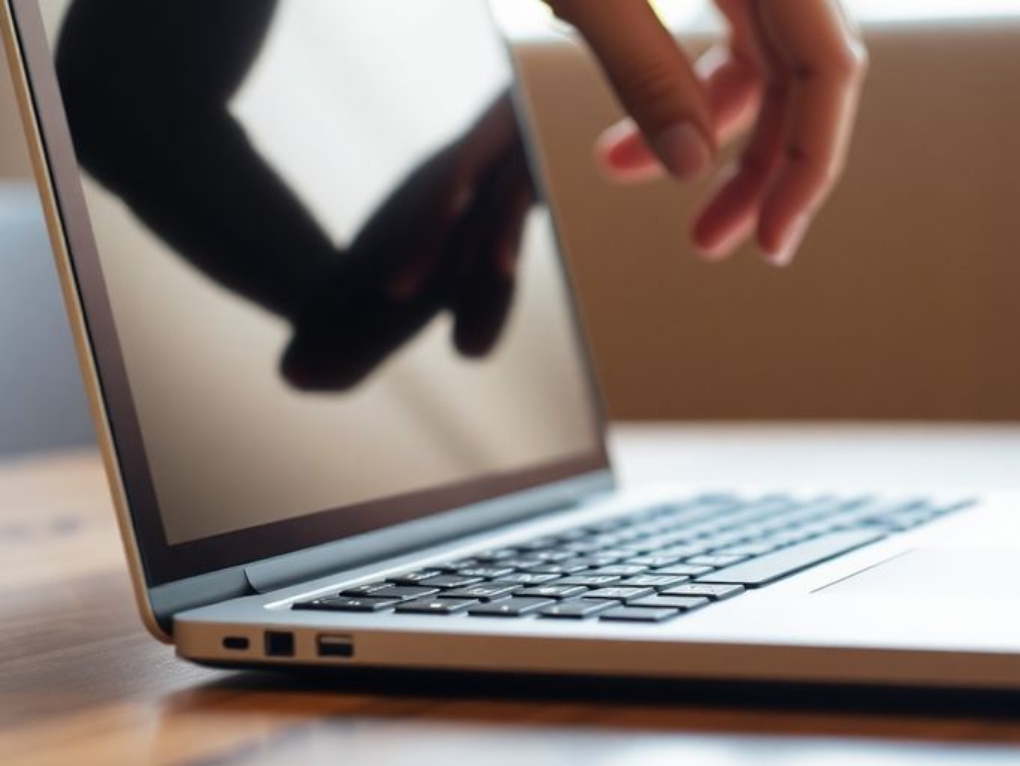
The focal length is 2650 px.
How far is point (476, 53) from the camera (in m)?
0.891
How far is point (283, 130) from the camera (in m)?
0.739
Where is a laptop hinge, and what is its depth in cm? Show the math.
Position in the image: (421, 533)
Endpoints: (246, 579), (610, 482)
Size in pixels = √((610 − 246)² + (579 − 482)²) = 377 px
True size ≈ 10.3 cm
Depth = focal length × true size ÷ size in pixels = 2650 × 10.3 ÷ 377 = 72.4 cm
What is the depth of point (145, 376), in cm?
64.5
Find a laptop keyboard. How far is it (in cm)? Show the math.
Position in the image: (646, 560)
Endpoints: (293, 605), (968, 504)
Size in pixels = √((968 − 293)² + (605 − 504)²) = 683 px
True size ≈ 17.1 cm
Depth = focal length × true size ÷ size in pixels = 2650 × 17.1 ÷ 683 = 66.3 cm
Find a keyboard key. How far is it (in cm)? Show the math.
Position in the image: (791, 558)
Endpoints: (684, 585), (880, 531)
Size in pixels = √((880 − 684)² + (585 − 531)²) = 203 px
True size ≈ 5.0 cm
Depth = focal length × true size ÷ size in pixels = 2650 × 5.0 ÷ 203 = 65.3 cm
